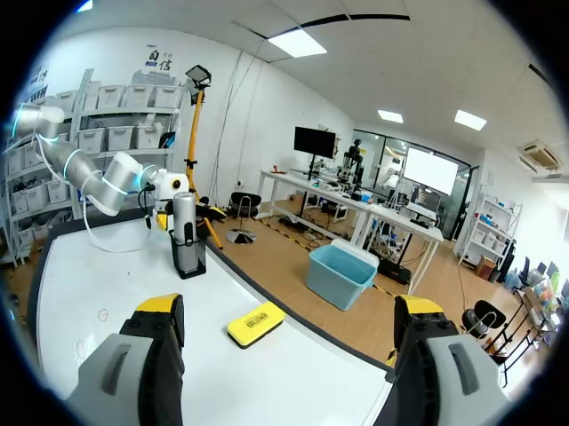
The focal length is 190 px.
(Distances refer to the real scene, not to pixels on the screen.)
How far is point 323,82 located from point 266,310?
4010 mm

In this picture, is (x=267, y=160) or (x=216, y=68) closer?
(x=216, y=68)

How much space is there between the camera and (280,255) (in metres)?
2.031

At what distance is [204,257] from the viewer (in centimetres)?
40.5

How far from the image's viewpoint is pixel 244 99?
246.4 centimetres

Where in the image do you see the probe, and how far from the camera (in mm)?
(184,217), 334 mm

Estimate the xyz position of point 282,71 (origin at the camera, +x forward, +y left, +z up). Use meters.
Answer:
(2.714, 0.128, 2.718)

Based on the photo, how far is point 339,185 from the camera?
6.772 feet

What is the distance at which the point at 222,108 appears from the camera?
2.275m

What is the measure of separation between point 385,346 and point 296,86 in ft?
13.852

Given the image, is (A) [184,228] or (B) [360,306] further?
(B) [360,306]

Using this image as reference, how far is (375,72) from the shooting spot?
2065mm

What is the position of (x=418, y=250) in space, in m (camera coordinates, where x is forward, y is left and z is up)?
(2.945, -2.480, -0.642)

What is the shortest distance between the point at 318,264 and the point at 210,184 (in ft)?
6.714

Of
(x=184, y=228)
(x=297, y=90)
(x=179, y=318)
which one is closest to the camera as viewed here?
(x=179, y=318)

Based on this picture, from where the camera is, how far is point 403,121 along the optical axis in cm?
373.1

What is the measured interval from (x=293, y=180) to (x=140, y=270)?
203.2cm

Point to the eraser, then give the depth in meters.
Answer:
(255, 324), 0.286 meters

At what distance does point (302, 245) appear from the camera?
2341mm
